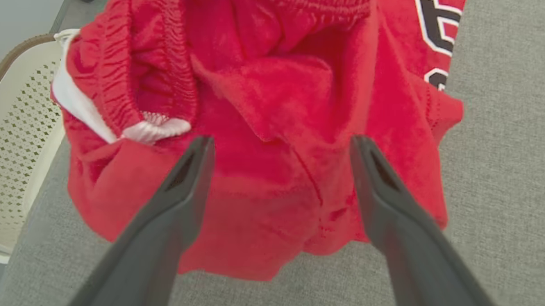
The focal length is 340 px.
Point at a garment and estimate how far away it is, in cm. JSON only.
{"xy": [272, 61], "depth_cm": 13.2}
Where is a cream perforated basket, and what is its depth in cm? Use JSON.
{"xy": [1, 158], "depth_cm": 48.4}
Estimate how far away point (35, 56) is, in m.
0.52
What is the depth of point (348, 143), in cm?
11.6
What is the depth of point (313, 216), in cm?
12.2
